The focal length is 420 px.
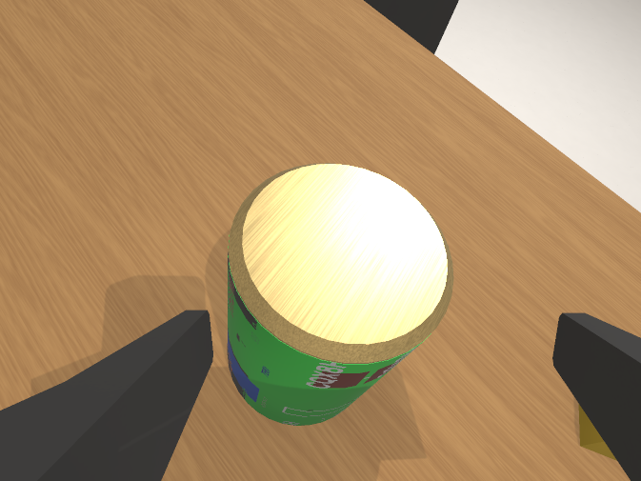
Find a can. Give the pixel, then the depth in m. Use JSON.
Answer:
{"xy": [329, 289], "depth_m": 0.121}

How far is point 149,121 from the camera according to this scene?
0.29 metres

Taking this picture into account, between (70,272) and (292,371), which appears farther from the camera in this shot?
(70,272)

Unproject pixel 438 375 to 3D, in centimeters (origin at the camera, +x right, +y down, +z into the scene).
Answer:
(6.5, 7.5, 22.9)

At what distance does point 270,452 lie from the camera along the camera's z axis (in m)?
0.19

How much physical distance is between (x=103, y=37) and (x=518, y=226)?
0.35 meters

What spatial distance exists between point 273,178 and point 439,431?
0.16 m

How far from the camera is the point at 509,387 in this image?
0.23 metres

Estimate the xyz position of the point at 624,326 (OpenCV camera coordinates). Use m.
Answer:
(0.200, 0.056, 0.271)

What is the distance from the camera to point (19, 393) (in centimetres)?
18.9

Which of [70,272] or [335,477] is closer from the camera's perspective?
[335,477]

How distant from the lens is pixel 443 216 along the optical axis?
29.3cm

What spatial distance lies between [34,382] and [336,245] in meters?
0.16

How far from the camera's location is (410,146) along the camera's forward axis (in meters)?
0.33

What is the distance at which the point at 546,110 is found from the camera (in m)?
1.59

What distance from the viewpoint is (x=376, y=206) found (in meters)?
0.14

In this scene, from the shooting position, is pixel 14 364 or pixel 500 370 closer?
pixel 14 364
